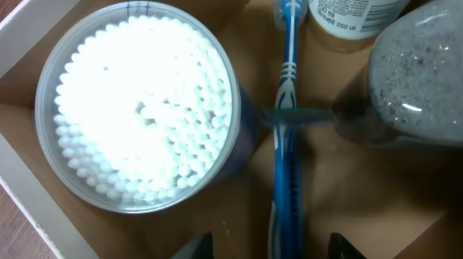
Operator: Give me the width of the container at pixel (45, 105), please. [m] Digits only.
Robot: 0.080
